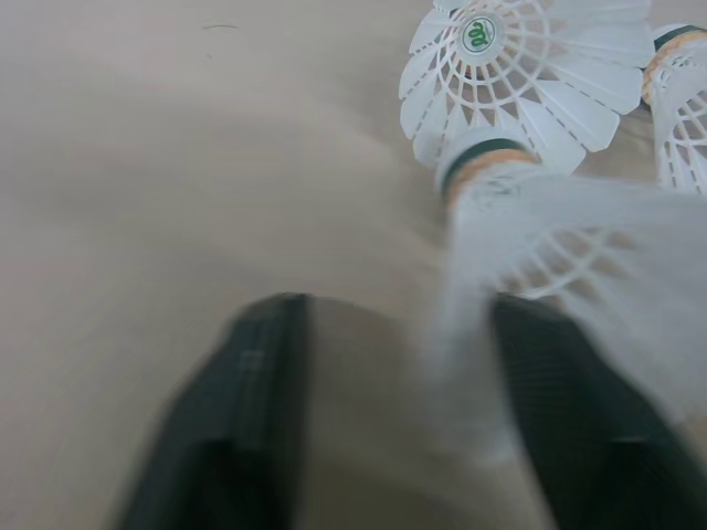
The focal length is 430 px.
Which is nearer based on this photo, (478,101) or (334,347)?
(334,347)

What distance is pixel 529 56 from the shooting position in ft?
0.457

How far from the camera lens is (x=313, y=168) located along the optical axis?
0.411ft

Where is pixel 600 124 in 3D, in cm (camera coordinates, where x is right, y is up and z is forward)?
(7.8, 4.6, 13.5)

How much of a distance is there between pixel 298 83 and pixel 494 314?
0.342 ft

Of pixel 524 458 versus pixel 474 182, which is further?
pixel 474 182

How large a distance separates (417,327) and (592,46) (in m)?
0.108

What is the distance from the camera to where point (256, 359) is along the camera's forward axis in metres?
0.067

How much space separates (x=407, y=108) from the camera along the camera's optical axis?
139 millimetres

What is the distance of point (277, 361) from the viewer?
0.068m

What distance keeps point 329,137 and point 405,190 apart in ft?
0.097

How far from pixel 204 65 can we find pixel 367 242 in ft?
0.289

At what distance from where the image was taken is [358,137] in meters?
0.136

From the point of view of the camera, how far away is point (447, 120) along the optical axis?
13.7 centimetres

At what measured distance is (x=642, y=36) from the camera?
0.133 meters

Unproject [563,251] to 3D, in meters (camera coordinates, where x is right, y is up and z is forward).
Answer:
(0.054, 0.005, 0.111)

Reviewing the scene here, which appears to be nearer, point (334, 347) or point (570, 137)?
point (334, 347)

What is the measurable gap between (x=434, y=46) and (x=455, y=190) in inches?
2.10

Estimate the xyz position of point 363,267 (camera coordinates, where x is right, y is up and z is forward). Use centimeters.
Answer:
(0.2, 0.0, 11.1)

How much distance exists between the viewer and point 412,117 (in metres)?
0.139

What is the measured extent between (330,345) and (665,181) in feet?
0.407
